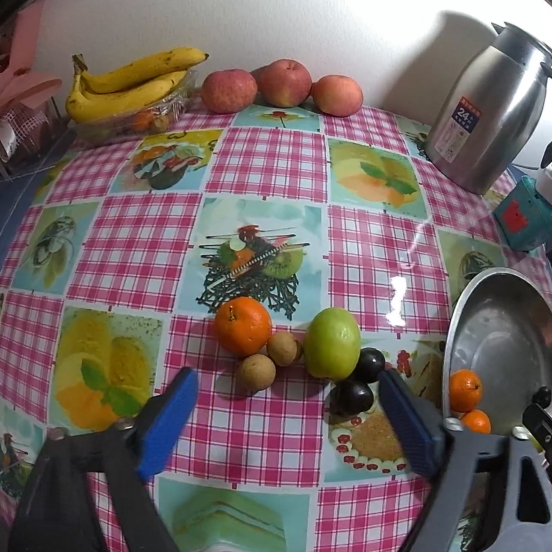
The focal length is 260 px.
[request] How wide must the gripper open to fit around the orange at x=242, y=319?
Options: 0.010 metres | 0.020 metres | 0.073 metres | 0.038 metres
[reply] 0.038 metres
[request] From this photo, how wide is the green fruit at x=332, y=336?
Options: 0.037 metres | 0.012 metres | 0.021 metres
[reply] 0.037 metres
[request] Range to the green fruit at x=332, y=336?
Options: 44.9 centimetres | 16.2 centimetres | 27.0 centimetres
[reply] 16.2 centimetres
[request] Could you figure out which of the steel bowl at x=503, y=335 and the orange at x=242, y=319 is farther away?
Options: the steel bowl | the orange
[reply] the steel bowl
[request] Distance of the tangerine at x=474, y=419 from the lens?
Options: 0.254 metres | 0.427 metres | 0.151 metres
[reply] 0.151 metres
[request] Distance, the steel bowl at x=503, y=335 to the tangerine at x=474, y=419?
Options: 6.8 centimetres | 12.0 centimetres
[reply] 12.0 centimetres
